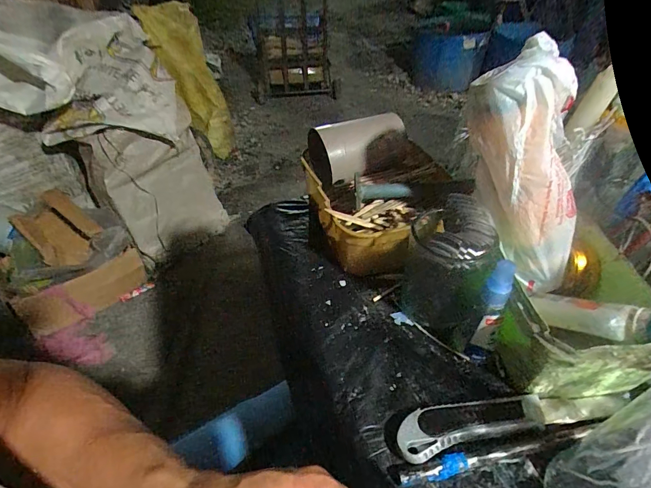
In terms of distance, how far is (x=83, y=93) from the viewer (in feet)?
4.642

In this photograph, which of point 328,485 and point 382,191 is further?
point 382,191

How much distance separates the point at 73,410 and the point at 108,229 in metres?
1.171

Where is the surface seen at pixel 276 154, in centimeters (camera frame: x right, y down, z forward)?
(-33.5, -60.8, 254.3)

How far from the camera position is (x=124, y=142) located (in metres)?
1.367

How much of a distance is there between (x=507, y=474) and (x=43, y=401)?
37.3 cm

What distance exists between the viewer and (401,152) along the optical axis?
1.499 ft

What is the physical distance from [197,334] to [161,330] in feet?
0.432

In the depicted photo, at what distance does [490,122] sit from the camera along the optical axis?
30.1 centimetres

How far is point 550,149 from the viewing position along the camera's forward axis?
11.54 inches

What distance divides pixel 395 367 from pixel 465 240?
0.421 ft

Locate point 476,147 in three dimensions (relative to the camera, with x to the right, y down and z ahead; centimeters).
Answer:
(13.1, -8.4, 32.2)

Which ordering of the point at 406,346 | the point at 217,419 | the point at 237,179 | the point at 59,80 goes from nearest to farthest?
the point at 406,346
the point at 217,419
the point at 59,80
the point at 237,179

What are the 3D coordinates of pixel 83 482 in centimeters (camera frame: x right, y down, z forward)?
(-18.1, 17.9, 27.8)

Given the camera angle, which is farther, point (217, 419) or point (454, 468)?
point (217, 419)

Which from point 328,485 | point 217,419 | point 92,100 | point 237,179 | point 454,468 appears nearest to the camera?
point 328,485

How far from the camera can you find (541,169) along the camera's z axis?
29.5 cm

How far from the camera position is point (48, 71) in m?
1.262

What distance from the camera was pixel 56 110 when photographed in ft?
4.210

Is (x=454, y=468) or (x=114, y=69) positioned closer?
(x=454, y=468)

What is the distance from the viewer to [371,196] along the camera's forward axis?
409 mm

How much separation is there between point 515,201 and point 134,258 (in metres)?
1.455

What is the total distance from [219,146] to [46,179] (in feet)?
3.678
